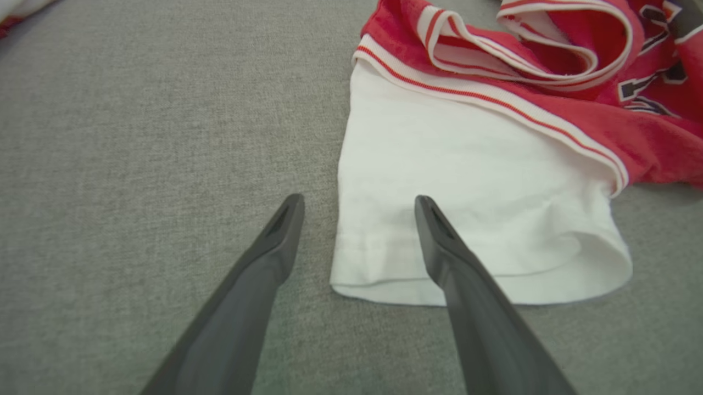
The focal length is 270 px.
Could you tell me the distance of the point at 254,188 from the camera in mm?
112

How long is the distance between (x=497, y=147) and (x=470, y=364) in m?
0.102

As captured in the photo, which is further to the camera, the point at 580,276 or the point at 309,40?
the point at 309,40

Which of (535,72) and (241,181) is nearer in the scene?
(241,181)

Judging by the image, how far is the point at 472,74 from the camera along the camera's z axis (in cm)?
14.9

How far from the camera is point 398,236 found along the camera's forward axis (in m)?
0.108

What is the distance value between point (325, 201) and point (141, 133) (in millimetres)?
90

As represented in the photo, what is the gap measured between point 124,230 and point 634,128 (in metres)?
0.236

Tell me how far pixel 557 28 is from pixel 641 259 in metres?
0.130

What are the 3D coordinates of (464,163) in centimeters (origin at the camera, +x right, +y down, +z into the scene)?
(5.5, -1.2, 12.9)

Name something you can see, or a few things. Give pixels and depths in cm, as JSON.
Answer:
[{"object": "sleeve", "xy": [461, 220], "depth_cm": 11.6}]

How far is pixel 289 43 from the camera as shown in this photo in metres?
0.169

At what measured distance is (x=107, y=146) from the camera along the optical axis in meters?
0.113

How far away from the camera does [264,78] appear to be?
0.147m

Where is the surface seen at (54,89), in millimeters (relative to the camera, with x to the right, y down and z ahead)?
(-150, -50, 127)

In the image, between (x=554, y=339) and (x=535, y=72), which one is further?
(x=535, y=72)

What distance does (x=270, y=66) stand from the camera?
0.503 ft

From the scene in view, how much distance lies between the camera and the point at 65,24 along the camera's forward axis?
0.529 ft
